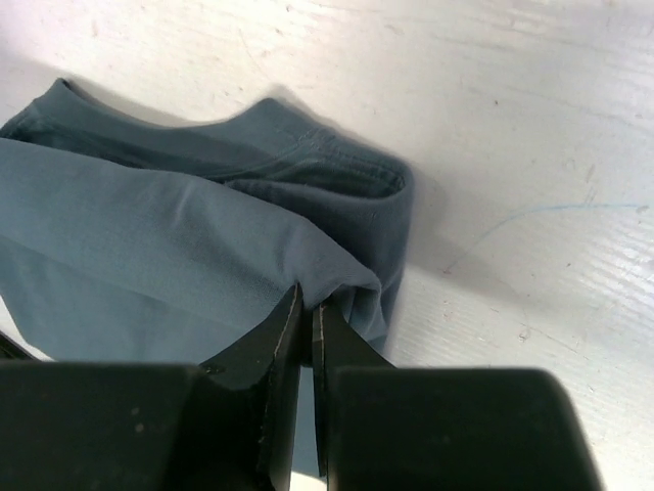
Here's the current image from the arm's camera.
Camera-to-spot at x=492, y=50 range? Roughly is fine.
13 cm.
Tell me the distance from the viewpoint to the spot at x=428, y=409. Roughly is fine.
3 cm.
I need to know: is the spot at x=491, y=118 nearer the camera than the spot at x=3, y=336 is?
Yep.
